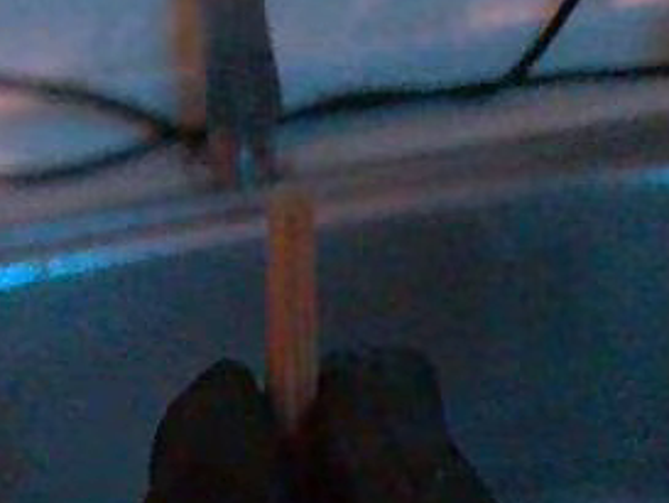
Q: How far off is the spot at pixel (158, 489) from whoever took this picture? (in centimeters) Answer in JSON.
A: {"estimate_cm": 7.4}
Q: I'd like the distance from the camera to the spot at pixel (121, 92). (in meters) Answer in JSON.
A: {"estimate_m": 0.402}
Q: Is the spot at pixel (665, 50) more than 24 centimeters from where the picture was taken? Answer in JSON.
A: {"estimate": true}
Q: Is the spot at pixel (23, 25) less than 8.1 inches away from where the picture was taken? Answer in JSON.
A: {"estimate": false}
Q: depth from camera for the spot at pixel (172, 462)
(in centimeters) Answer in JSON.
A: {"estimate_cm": 7.7}
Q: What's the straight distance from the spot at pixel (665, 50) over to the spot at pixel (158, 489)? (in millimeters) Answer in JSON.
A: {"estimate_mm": 466}
